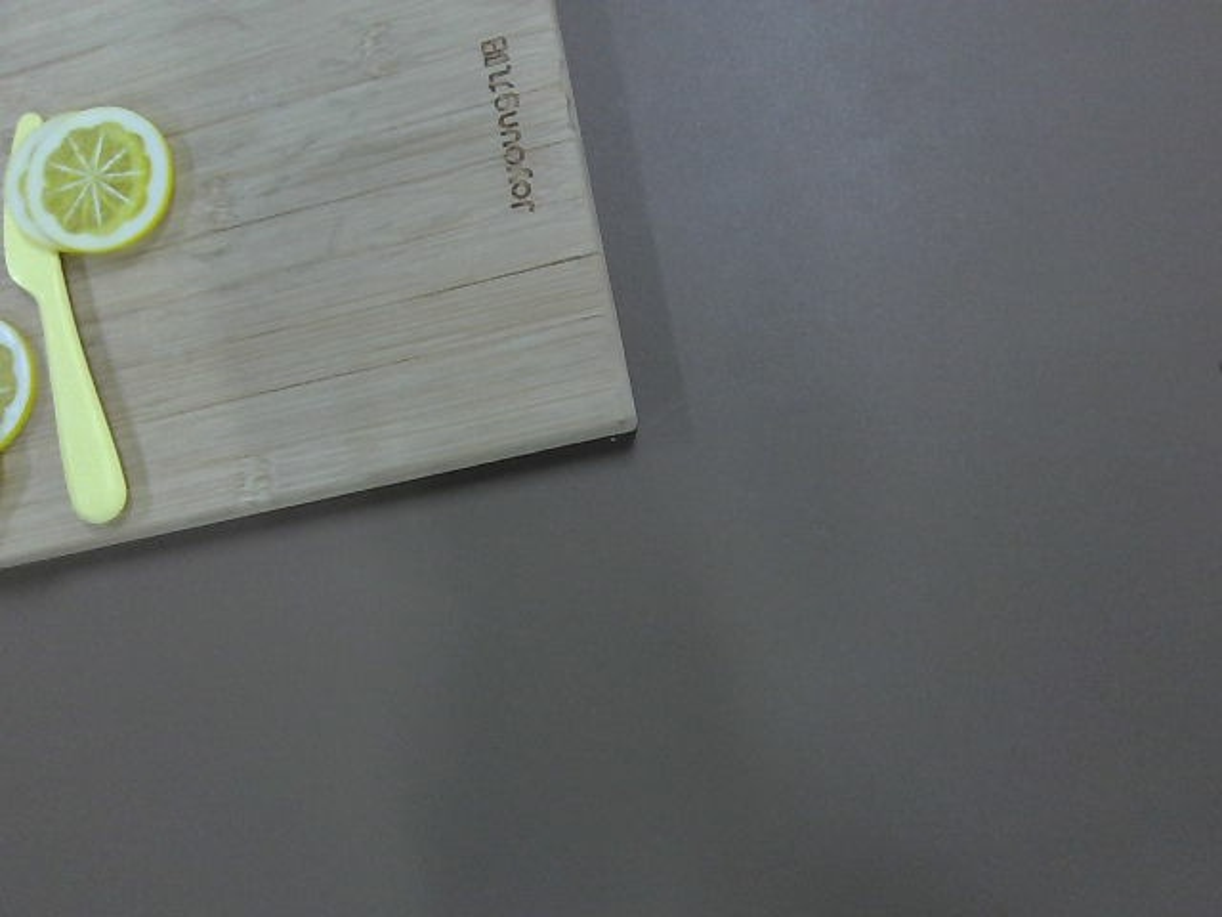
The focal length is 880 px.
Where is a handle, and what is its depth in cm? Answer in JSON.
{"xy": [86, 444], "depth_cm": 33.7}
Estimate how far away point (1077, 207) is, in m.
0.313
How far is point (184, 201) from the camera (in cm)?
35.0
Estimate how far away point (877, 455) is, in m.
0.315
